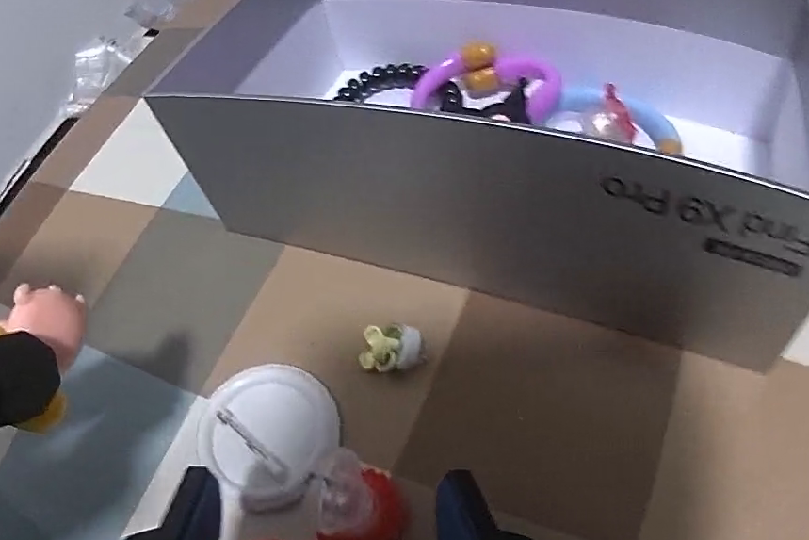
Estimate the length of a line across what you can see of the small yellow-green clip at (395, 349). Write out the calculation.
Actual size: about 1.6 cm
Edge pixels: (364, 349), (424, 349)
Size in pixels = 424 - 364 = 60 px
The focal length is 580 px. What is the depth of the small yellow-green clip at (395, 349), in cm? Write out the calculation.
Distance = focal length * actual size / size in pixels = 580 * 1.6 / 60 = 15.5 cm
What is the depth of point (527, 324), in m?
0.152
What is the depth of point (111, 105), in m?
0.274
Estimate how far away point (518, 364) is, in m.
0.147
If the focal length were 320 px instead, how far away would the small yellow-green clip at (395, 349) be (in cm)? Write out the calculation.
Distance = focal length * actual size / size in pixels = 320 * 1.6 / 60 = 8.5 cm
